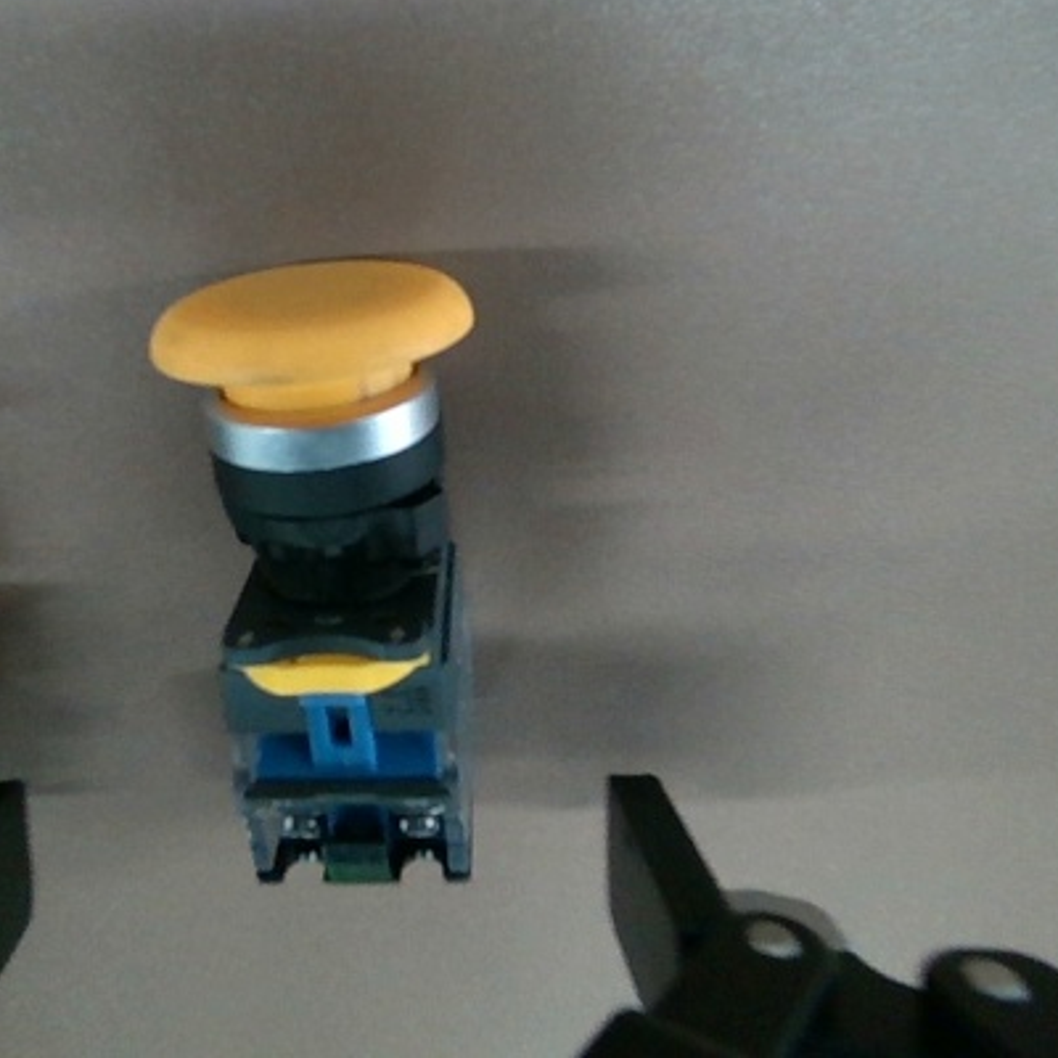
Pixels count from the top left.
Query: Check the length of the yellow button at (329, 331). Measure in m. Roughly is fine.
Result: About 0.04 metres.
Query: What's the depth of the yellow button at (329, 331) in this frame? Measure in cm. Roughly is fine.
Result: Its depth is about 12 centimetres.
